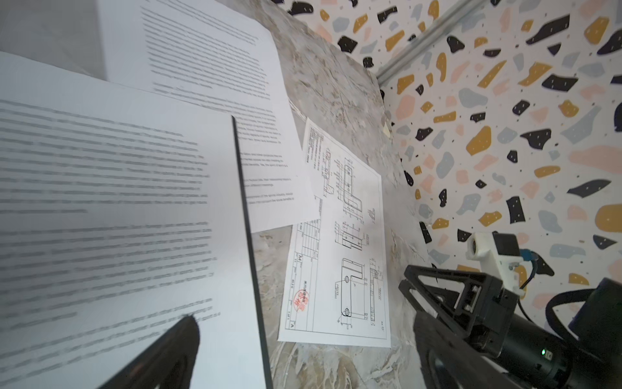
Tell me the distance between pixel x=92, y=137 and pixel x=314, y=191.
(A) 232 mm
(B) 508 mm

A

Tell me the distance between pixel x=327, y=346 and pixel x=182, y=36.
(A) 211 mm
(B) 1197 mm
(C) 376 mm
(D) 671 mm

C

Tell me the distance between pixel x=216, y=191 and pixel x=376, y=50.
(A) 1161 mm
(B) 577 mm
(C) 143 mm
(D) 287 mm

B

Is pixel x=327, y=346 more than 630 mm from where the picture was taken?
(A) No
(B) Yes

A

